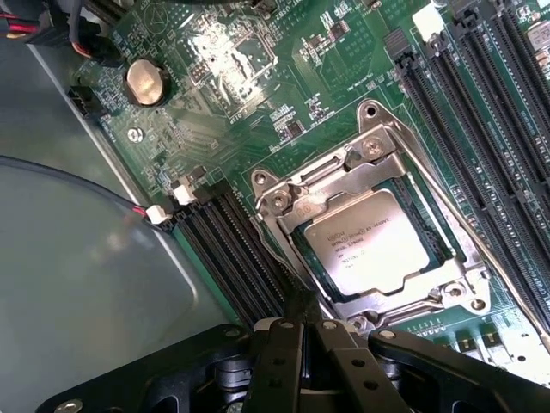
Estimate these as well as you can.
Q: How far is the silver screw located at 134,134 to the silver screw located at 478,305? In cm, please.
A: 18.3 centimeters
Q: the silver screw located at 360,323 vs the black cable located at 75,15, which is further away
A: the silver screw
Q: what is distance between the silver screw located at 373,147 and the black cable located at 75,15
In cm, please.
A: 12.8 centimeters
